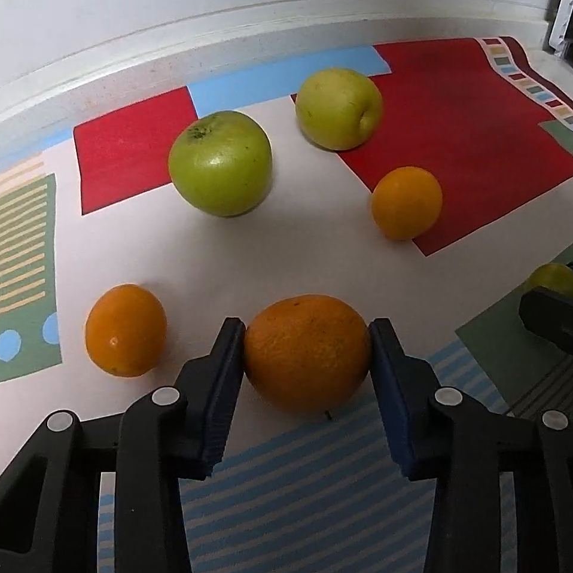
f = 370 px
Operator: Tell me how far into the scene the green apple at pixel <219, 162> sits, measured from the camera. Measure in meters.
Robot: It's roughly 0.152 m from the lens.
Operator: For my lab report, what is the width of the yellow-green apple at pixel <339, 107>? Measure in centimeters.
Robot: The yellow-green apple at pixel <339, 107>: about 4.9 cm.
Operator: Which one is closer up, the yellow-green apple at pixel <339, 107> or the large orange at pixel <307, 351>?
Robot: It looks like the large orange is nearer.
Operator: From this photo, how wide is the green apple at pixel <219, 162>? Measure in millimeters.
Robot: I'd estimate 48 mm.
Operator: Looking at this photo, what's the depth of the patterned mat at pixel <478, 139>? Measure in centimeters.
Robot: 22.7 cm from the camera.
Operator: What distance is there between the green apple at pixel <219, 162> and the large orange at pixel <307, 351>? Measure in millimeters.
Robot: Roughly 91 mm in a straight line.
